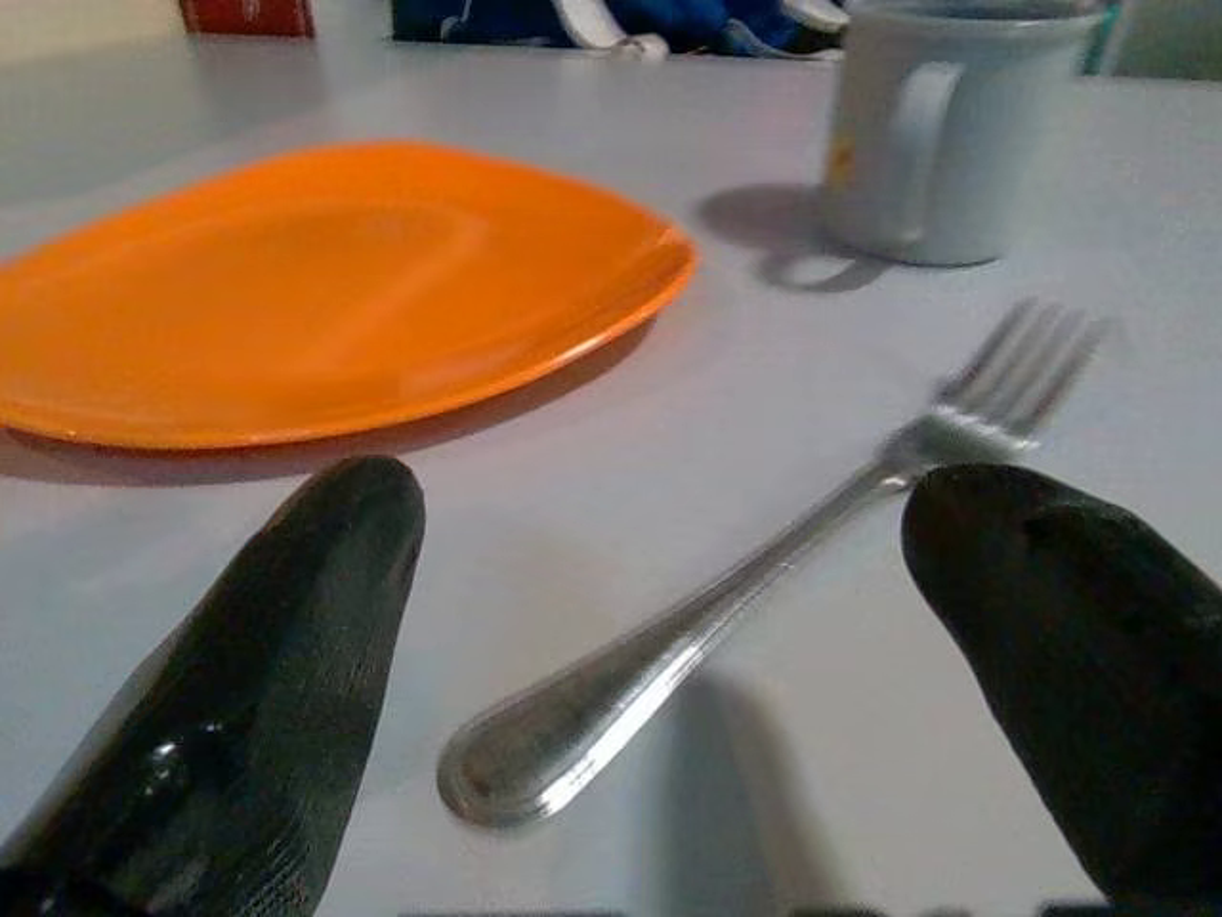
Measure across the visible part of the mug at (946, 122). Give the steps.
Real size ~ 6.4 cm
Endpoints: (836, 105), (1040, 137)
Size in the image = sqrt((1040 - 836)**2 + (137 - 105)**2) = 206 px
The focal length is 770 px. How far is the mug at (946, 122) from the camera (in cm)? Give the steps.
Distance from the camera = focal length * real size / size in the image = 770 * 6.4 / 206 = 23.9 cm
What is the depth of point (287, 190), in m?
0.313
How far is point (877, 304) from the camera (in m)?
0.246
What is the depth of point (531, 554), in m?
0.153
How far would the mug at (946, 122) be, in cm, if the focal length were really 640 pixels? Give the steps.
Distance from the camera = focal length * real size / size in the image = 640 * 6.4 / 206 = 19.9 cm
